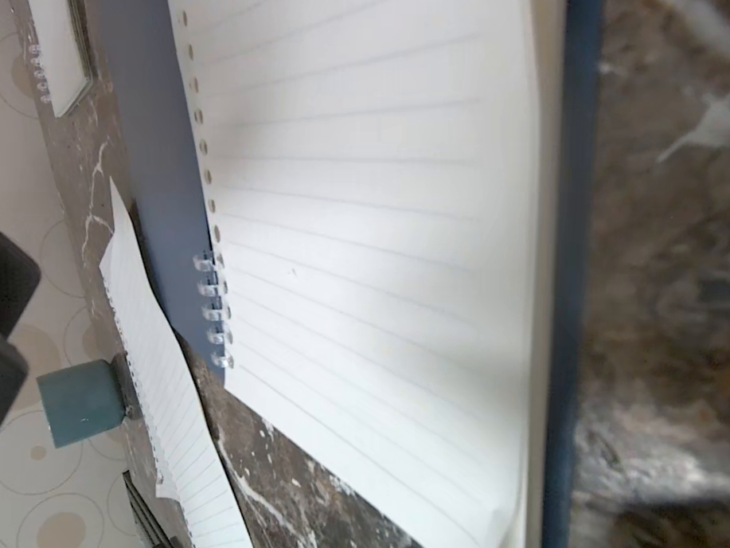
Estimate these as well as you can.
[INFO] point (478,260)-to-point (83,394) depth gap: 18.4in
[INFO] dist point (195,101) to point (526,181): 5.8in
[INFO] shallower of point (404,278) and point (572,405): point (572,405)
[INFO] farthest of point (123,469) and point (526,181): point (123,469)
[INFO] 3D distance between point (478,260) and point (572,405): 1.1in
[INFO] measured depth of point (195,101): 7.9in
